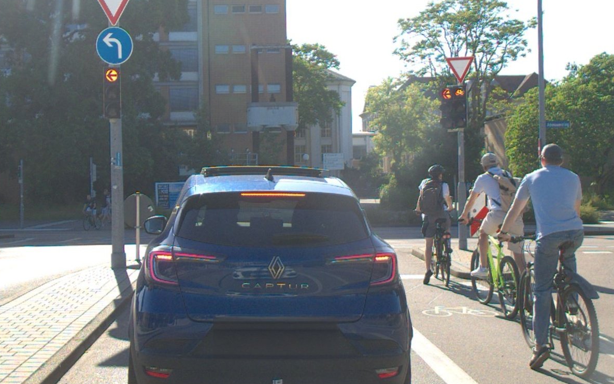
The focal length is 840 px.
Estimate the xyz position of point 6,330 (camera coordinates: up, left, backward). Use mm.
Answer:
(-1237, 2816, -7753)

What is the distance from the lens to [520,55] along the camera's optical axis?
69915 mm

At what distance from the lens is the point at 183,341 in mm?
4757

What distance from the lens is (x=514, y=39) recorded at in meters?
70.0

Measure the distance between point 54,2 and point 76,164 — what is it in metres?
11.3

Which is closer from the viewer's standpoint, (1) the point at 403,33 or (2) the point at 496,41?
(2) the point at 496,41

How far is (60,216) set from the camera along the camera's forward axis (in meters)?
49.9

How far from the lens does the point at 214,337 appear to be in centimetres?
481

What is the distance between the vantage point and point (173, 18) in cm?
5531

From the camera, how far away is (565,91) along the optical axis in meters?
44.7

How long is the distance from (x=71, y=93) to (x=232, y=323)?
48020 mm

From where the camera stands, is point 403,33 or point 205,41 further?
point 205,41

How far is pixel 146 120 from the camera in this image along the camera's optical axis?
63.3 metres

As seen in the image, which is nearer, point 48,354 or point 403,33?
point 48,354

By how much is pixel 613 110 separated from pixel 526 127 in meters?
5.15

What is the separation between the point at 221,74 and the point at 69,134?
30.5 m

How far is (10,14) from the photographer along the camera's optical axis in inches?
1896

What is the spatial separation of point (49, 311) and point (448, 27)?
69551 mm

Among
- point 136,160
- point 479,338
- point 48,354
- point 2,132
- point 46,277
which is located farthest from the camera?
point 136,160

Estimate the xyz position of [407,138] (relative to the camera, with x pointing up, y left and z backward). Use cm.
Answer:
(470, -913, -7701)

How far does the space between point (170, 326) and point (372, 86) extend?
75.3 metres

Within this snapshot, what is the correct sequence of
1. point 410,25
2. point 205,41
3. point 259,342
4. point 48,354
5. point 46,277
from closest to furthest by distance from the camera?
point 259,342 < point 48,354 < point 46,277 < point 410,25 < point 205,41

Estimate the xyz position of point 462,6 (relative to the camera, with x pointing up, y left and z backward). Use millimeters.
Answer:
(14802, -13005, -70562)
